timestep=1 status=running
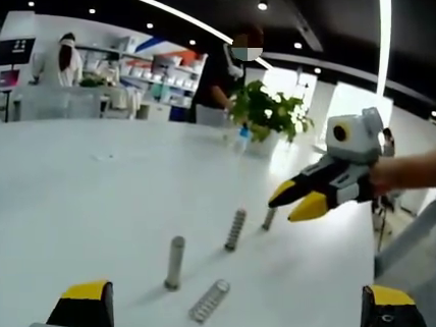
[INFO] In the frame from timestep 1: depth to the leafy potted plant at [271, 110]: 0.90 metres
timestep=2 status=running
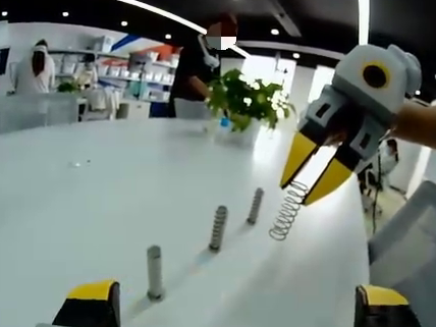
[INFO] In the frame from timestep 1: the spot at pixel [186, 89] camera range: 4.90 metres
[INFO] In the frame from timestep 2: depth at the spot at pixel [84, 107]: 2.26 metres
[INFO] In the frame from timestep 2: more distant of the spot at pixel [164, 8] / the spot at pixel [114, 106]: the spot at pixel [164, 8]
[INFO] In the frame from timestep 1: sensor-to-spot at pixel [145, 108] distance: 2.88 metres
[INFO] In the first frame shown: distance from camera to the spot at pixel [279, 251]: 0.28 metres
